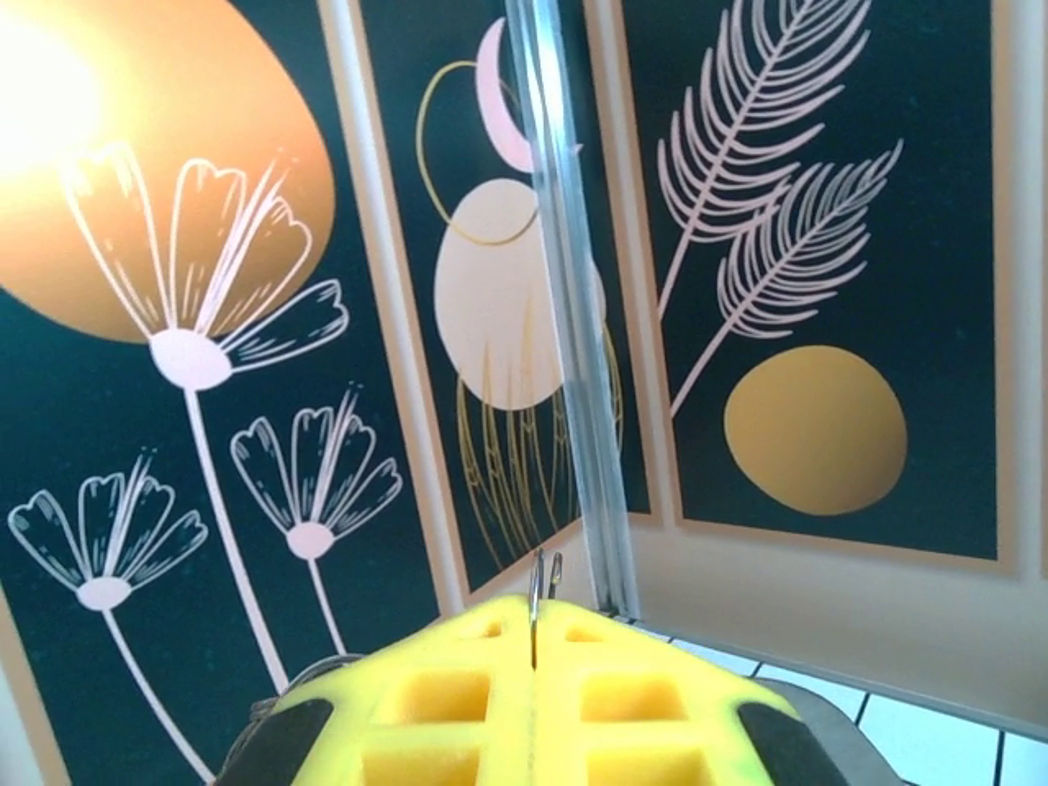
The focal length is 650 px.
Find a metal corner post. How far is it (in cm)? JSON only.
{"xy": [536, 40], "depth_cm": 70.1}
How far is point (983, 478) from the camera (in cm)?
57.4
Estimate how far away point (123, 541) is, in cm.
41.8
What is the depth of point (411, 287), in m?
0.604
